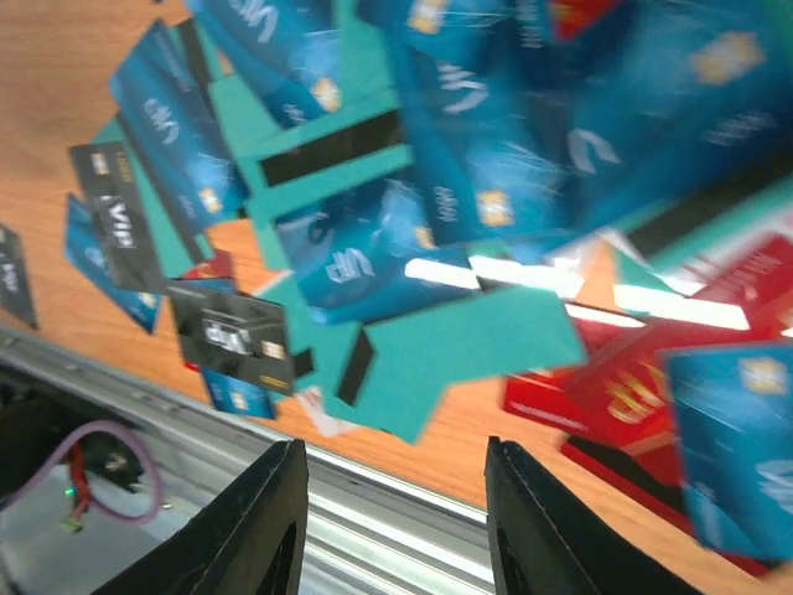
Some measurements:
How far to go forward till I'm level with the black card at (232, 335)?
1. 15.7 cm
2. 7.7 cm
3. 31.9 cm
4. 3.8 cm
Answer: 1
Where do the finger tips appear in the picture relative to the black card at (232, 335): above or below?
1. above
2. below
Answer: 2
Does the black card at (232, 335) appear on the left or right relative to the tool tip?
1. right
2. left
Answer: 2
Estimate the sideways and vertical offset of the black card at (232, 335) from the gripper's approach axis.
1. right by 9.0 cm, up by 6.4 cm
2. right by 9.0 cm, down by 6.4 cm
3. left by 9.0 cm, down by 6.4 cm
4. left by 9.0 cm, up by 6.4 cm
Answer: 3
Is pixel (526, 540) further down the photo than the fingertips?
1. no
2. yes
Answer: 2
